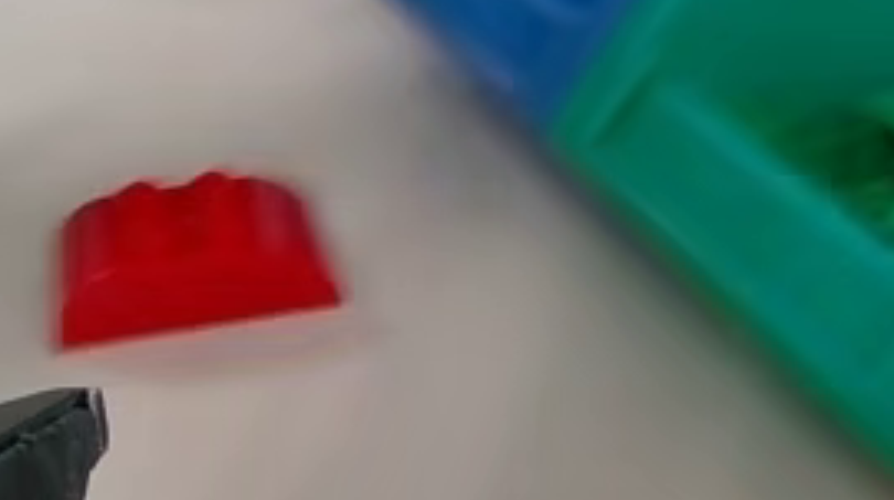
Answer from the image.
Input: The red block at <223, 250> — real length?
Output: about 5 cm
